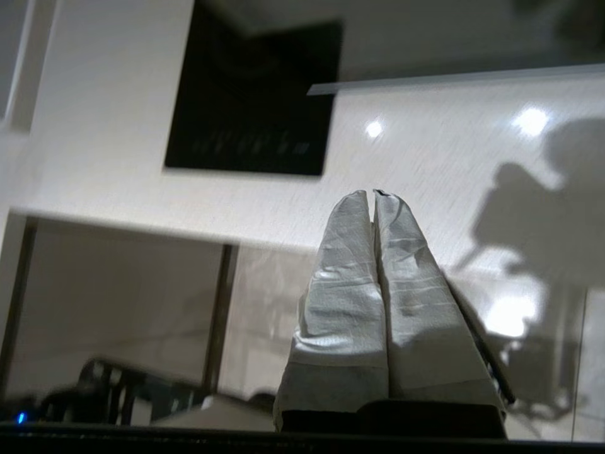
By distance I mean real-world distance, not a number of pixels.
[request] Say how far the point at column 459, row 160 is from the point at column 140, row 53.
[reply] approximately 700 mm
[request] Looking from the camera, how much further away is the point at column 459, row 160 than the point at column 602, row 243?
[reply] approximately 86 mm
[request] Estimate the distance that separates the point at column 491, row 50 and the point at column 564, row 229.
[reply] approximately 200 mm
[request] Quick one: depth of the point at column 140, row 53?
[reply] approximately 850 mm
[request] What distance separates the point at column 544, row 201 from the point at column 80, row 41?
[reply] approximately 1051 mm
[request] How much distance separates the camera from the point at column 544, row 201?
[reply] approximately 417 mm
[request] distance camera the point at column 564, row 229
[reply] approximately 404 mm
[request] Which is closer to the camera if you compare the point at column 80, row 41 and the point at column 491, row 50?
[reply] the point at column 491, row 50
